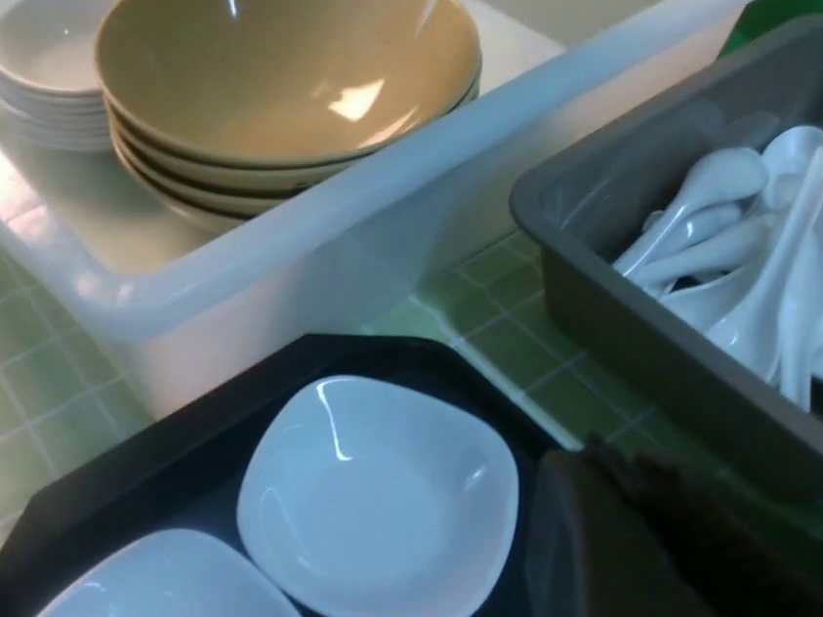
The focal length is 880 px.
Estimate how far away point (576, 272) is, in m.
0.443
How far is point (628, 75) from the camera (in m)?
0.517
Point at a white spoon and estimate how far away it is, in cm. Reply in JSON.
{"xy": [727, 176], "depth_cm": 53.2}
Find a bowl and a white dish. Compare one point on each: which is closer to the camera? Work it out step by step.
Bowl: at (376, 513), depth ~ 44.3 cm
White dish: at (37, 42), depth ~ 65.0 cm
Compare the depths: 44.3 < 65.0
Closer to the camera: bowl
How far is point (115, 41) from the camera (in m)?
0.524
